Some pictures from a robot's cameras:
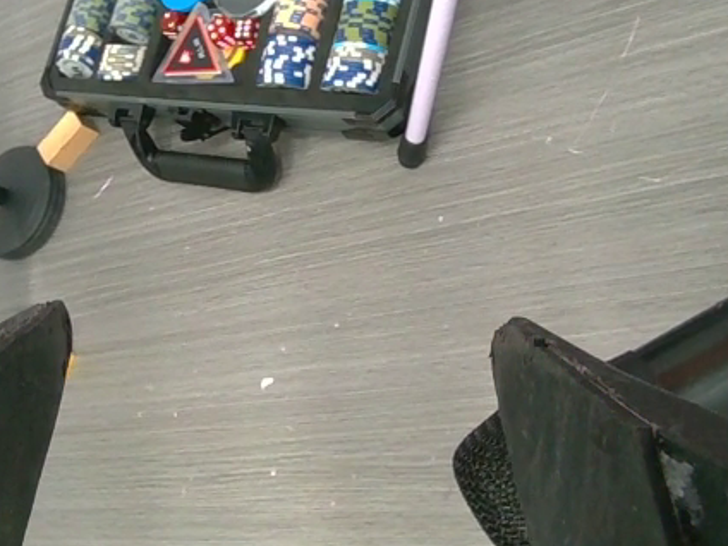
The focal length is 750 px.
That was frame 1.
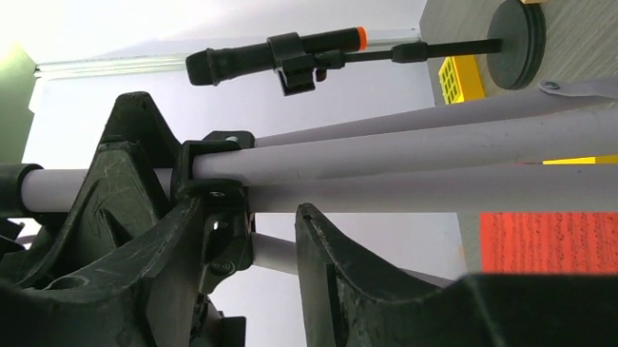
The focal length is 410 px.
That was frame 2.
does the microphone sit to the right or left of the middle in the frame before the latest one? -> right
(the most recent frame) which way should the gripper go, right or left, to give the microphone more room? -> right
